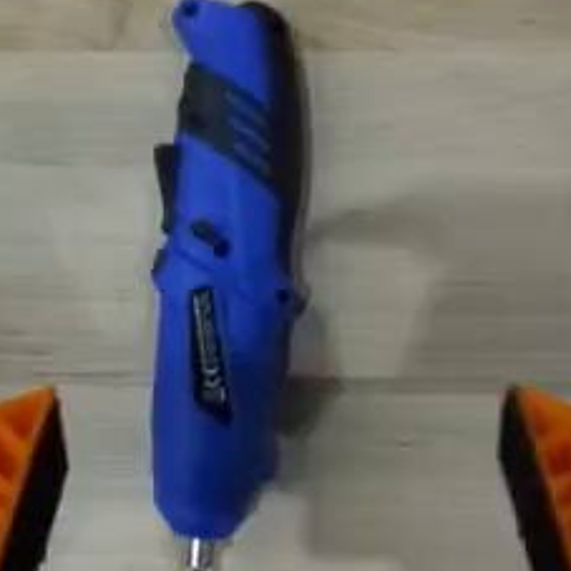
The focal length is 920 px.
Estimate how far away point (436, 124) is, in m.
0.367
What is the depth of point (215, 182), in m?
0.336
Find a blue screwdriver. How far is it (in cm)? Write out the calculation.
Pixel: (235, 169)
Endpoints: (226, 539), (231, 4)
Size in pixels = √((231 - 226)² + (539 - 4)²) = 535 px
Real size ≈ 19.8 cm
Distance from the camera = focal length · real size / size in pixels = 920 · 19.8 / 535 = 34.0 cm
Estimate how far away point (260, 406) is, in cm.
34.3
